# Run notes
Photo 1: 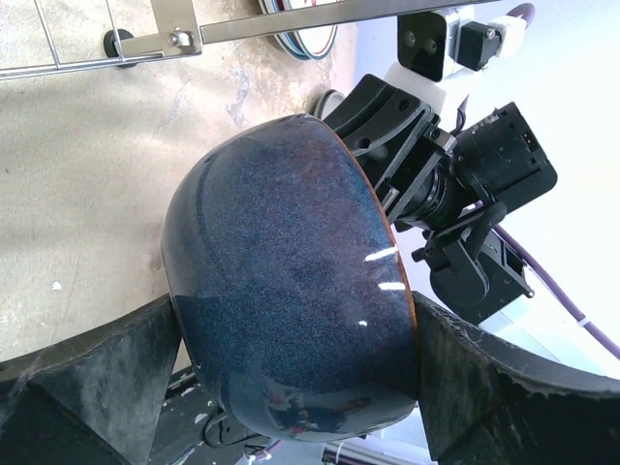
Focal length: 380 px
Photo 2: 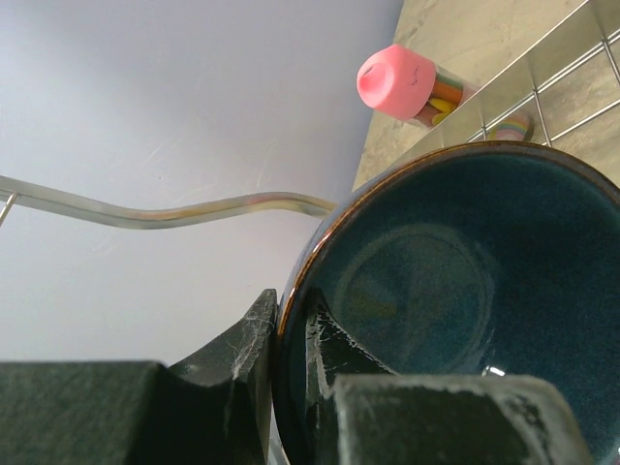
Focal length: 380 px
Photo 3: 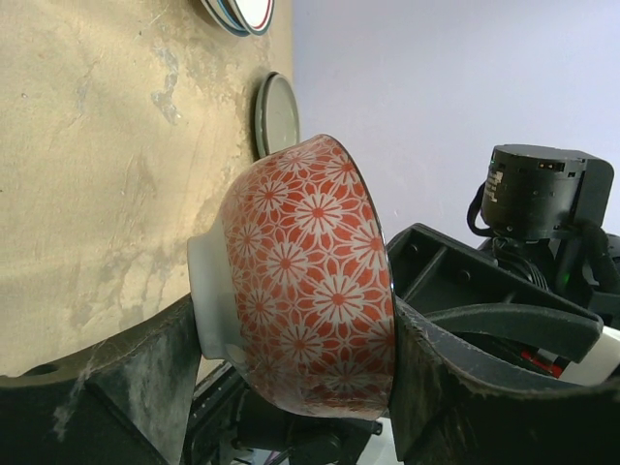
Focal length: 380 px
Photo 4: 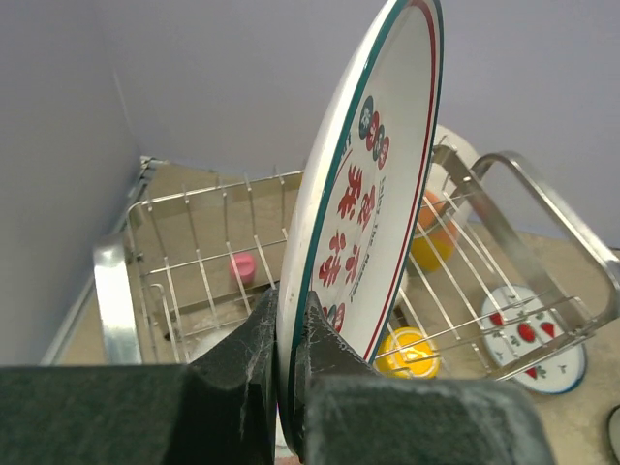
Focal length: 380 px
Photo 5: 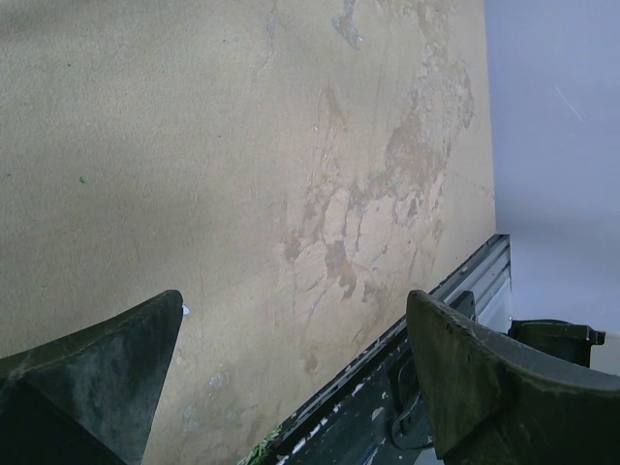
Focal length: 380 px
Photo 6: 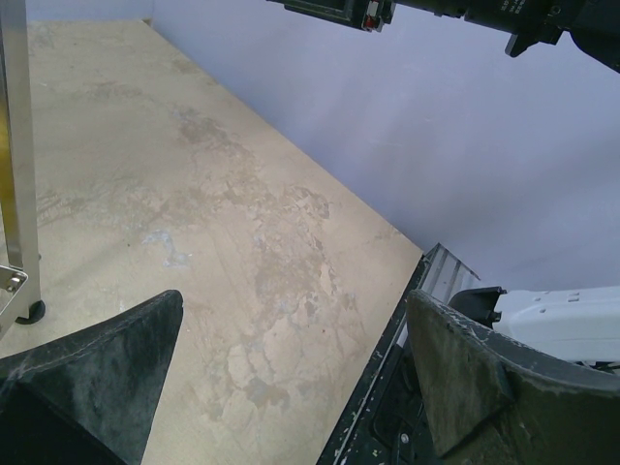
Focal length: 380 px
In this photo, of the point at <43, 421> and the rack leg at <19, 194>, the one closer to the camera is the point at <43, 421>.
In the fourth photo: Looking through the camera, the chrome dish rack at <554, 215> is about 35 cm away.
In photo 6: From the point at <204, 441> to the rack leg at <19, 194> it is 24 cm.
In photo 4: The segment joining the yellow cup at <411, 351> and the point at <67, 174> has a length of 61 cm.
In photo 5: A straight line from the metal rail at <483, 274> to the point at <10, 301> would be 53 cm long.
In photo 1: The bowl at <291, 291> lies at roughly 11 cm from the camera.
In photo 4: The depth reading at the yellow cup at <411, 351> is 54 cm.
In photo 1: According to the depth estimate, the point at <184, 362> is 35 cm from the camera.
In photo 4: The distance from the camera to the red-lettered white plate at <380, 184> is 22 cm.
